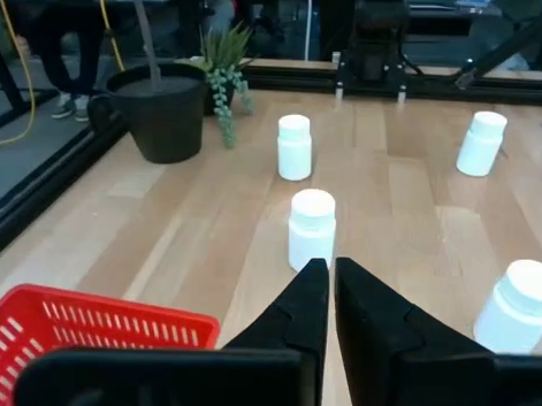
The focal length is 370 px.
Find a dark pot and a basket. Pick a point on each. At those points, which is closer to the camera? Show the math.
Dark pot: at (162, 115), depth: about 42.5 cm
Basket: at (43, 320), depth: about 26.3 cm
Comparison: 26.3 < 42.5
Answer: basket
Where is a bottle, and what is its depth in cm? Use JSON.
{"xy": [518, 315], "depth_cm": 23.9}
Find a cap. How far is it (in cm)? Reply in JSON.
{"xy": [533, 286], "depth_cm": 23.0}
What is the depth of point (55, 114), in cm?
247.6
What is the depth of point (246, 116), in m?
0.58
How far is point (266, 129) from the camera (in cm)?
55.2
